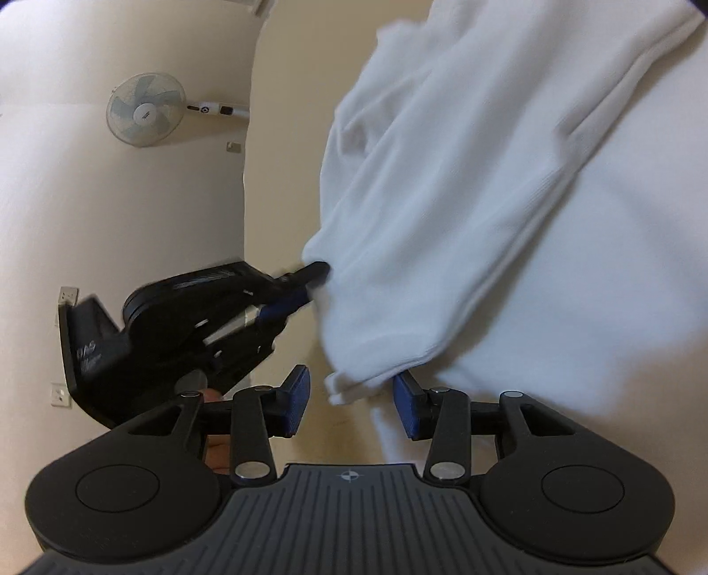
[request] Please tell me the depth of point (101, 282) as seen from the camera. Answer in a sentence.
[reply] It's 116.0cm away.
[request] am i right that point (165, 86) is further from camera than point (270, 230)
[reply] Yes.
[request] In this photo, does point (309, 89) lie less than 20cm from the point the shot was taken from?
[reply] No.
